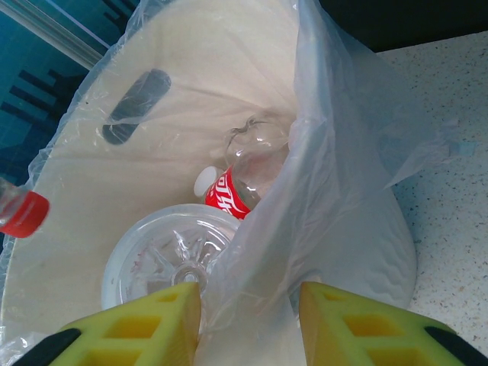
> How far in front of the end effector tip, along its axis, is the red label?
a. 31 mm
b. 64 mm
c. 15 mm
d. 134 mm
d. 134 mm
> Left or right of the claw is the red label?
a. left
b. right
a. left
